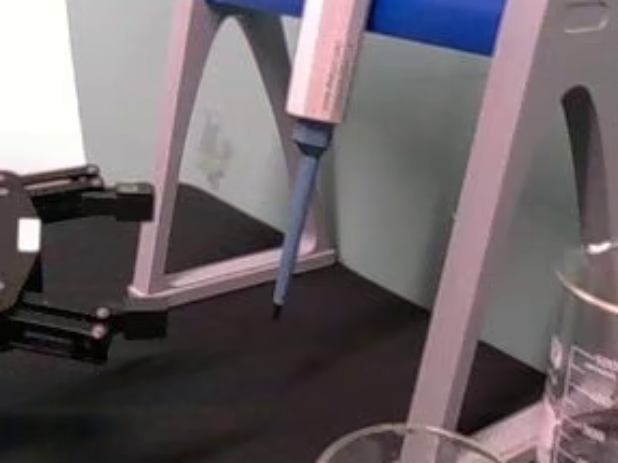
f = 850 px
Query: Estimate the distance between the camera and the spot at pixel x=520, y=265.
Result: About 52.4 cm
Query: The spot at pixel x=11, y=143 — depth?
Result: About 109.0 cm
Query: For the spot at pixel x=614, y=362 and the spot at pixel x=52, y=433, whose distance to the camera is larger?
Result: The spot at pixel x=52, y=433
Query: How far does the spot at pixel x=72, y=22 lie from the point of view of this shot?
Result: About 107.0 cm
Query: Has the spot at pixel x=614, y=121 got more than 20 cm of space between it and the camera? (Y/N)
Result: Y
